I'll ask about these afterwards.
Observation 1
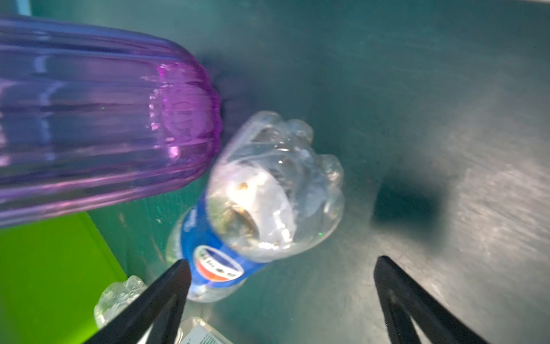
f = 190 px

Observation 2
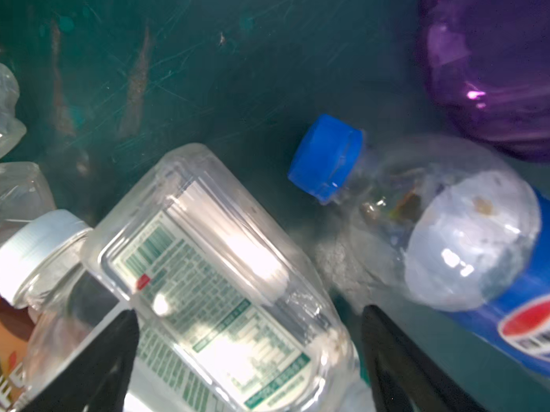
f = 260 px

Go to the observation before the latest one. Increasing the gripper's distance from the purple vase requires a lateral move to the right.
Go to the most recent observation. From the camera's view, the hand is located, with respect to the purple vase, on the left.
